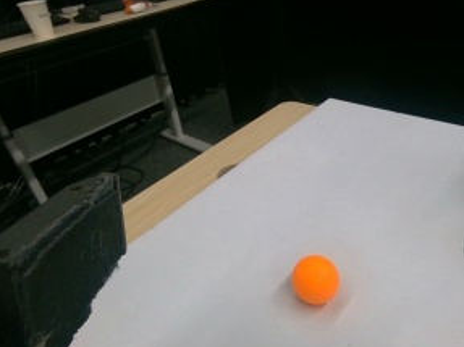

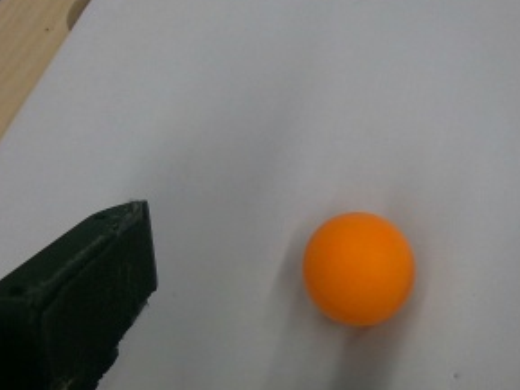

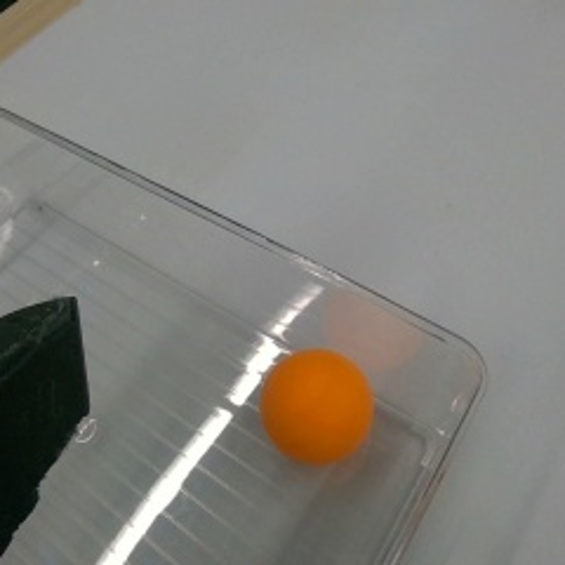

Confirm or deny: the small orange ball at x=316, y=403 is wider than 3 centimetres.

Yes

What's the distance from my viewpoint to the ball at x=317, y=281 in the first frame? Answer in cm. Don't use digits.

Twenty-eight centimetres

